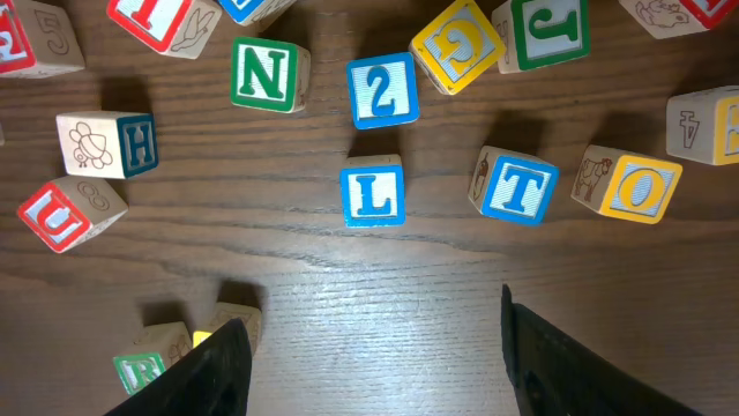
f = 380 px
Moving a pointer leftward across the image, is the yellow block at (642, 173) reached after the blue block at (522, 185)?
no
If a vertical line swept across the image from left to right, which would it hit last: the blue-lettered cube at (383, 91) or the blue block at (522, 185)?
the blue block
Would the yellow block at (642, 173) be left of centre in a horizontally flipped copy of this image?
yes
